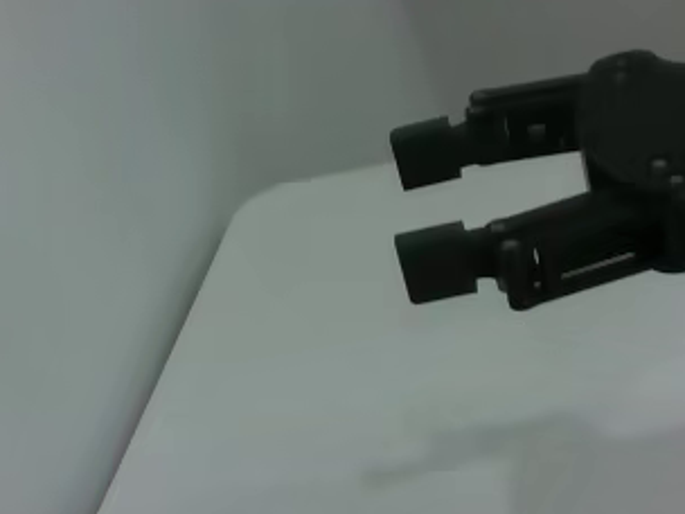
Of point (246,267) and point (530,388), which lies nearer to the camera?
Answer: point (530,388)
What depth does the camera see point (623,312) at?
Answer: 19.3 in
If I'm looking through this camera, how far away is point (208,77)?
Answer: 25.0 in
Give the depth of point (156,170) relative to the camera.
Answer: 22.7 in
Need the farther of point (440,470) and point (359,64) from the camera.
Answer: point (359,64)
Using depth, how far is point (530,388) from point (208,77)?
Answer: 9.6 in
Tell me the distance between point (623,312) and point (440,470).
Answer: 3.6 in
